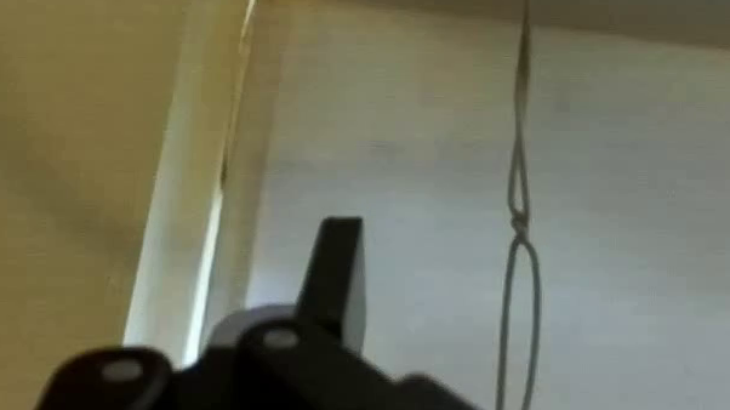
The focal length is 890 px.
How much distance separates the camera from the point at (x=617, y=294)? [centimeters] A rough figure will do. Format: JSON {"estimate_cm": 20}
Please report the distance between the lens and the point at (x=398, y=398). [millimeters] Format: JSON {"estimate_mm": 97}
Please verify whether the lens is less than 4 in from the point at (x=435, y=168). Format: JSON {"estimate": false}
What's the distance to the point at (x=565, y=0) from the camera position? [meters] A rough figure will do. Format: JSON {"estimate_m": 0.22}
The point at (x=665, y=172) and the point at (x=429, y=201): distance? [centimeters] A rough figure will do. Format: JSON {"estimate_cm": 6}
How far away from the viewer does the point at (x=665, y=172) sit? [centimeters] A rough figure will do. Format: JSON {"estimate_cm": 21}
